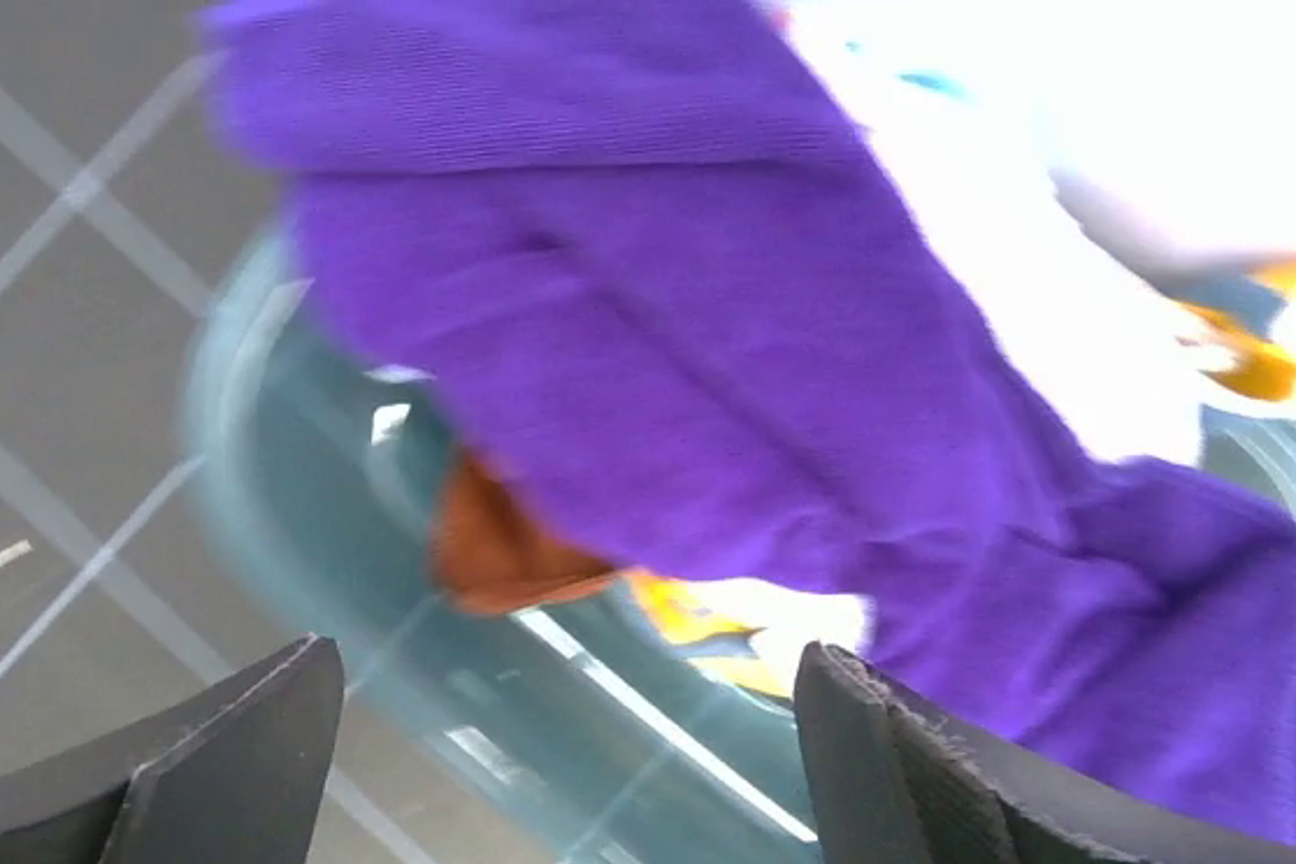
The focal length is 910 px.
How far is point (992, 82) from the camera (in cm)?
25.1
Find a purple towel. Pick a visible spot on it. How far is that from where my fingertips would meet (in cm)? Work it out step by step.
Where the fingertips would meet: at (562, 666), depth: about 14.9 cm
Purple towel: at (605, 214), depth: about 23.0 cm
Ahead = object depth - fingertip depth = 23.0 - 14.9 = 8.1 cm
Right of the fingertips: about 0.9 cm
Down from the fingertips: about -10.4 cm
Distance = sqrt(ahead^2 + right^2 + down^2) = sqrt(8.1^2 + 0.9^2 + (-10.4)^2) = 13.2 cm
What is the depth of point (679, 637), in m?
0.337
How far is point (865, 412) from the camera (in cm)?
22.8
